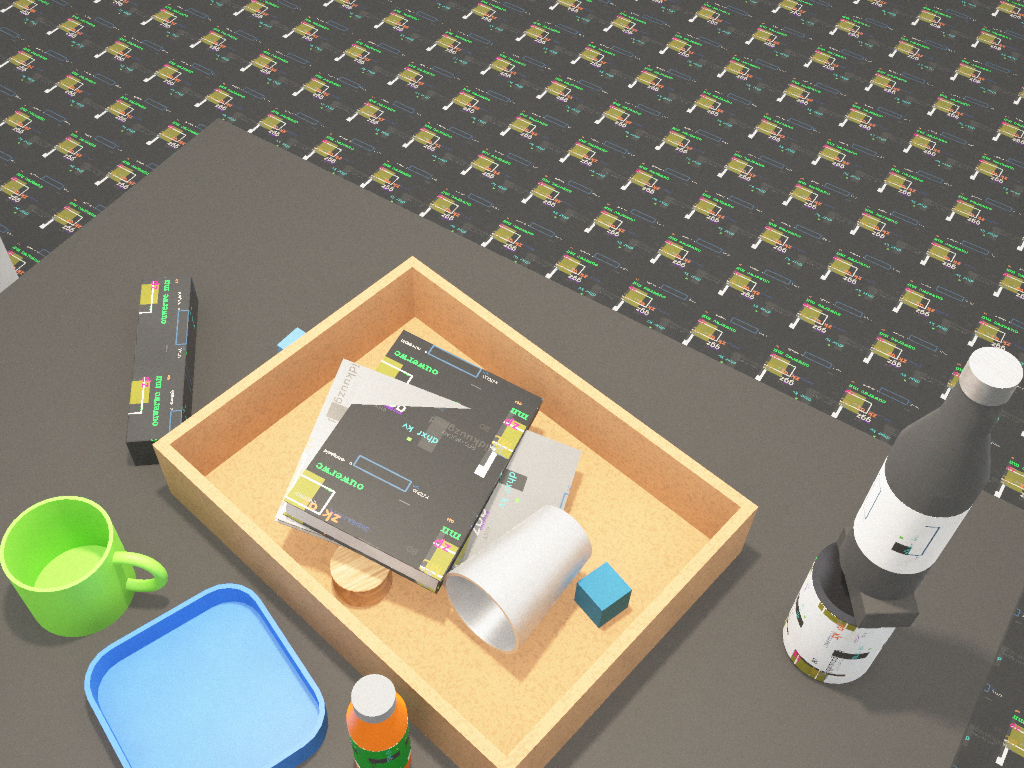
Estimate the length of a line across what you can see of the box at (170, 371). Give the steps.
True size ≈ 5.3 cm
Opposite edges: (133, 367), (193, 374)
Size in pixels = √((193 - 133)² + (374 - 367)²) = 60 px
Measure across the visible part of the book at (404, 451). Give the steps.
True size ≈ 14.0 cm
Opposite edges: (342, 417), (488, 498)
Size in pixels = √((488 - 342)² + (498 - 417)²) = 167 px
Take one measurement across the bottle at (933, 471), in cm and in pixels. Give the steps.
True size ≈ 5.8 cm
Opposite edges: (893, 445), (975, 498)
Size in pixels = √((975 - 893)² + (498 - 445)²) = 98 px
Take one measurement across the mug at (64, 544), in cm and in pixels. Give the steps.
True size ≈ 11.3 cm
Opposite edges: (35, 504), (118, 618)
Size in pixels = √((118 - 35)² + (618 - 504)²) = 141 px
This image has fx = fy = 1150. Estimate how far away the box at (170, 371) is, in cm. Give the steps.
Distance from the camera = focal length · true size / size in pixels = 1150 · 5.3 / 60 = 101.6 cm
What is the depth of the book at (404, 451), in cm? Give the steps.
Distance from the camera = focal length · true size / size in pixels = 1150 · 14.0 / 167 = 96.4 cm
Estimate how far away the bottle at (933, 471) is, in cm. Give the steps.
Distance from the camera = focal length · true size / size in pixels = 1150 · 5.8 / 98 = 68.1 cm
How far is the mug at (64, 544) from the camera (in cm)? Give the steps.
Distance from the camera = focal length · true size / size in pixels = 1150 · 11.3 / 141 = 92.2 cm
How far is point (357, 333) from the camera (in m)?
1.079
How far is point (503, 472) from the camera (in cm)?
97.9
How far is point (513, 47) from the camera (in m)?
2.895
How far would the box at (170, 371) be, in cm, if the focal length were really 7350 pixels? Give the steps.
Distance from the camera = focal length · true size / size in pixels = 7350 · 5.3 / 60 = 649.2 cm
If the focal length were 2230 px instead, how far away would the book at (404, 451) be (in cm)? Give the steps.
Distance from the camera = focal length · true size / size in pixels = 2230 · 14.0 / 167 = 186.9 cm
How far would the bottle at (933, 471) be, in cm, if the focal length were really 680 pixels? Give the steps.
Distance from the camera = focal length · true size / size in pixels = 680 · 5.8 / 98 = 40.2 cm
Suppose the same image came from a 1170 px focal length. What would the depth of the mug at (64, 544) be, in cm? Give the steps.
Distance from the camera = focal length · true size / size in pixels = 1170 · 11.3 / 141 = 93.8 cm
